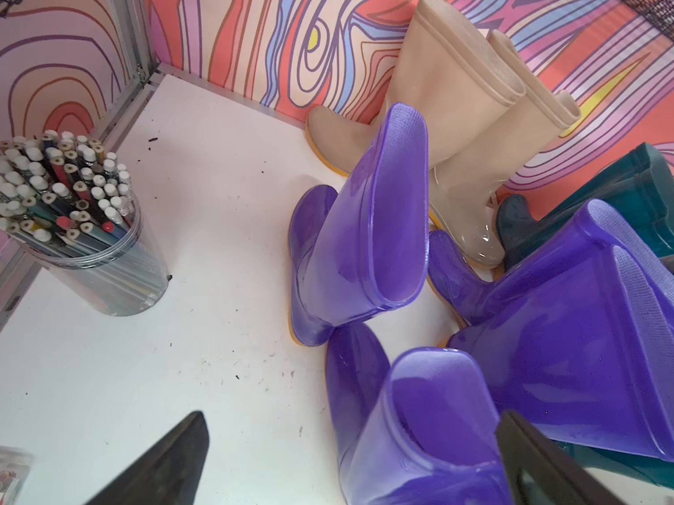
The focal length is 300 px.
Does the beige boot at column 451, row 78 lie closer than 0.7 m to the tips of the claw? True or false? True.
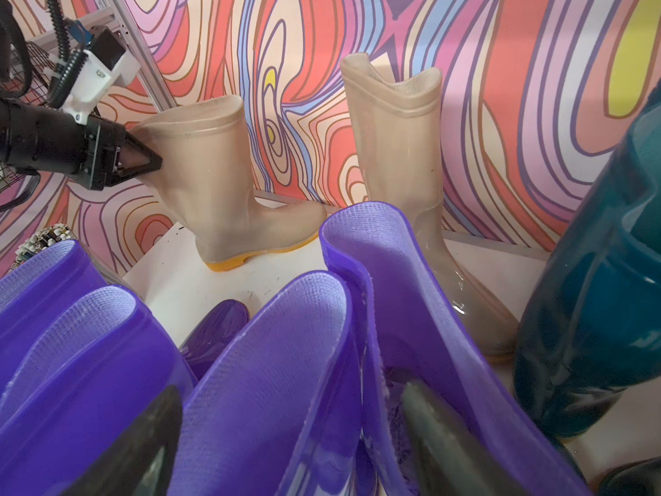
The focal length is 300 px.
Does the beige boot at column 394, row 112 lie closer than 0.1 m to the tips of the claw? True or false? False.
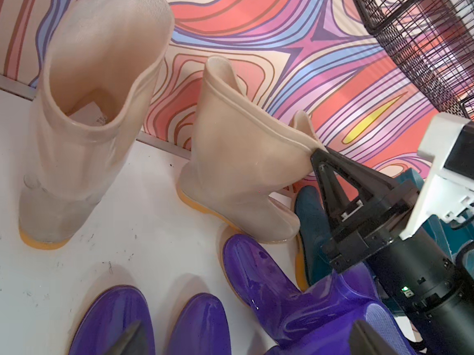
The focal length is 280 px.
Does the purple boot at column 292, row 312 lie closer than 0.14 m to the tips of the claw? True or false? False.
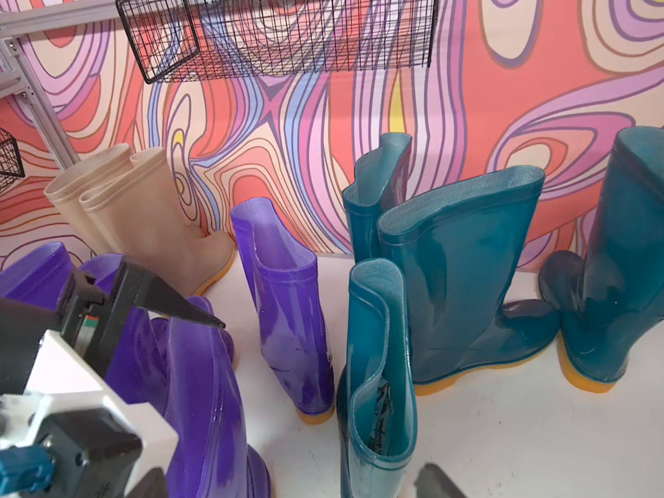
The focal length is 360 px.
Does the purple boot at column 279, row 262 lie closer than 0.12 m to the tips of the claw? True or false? False.
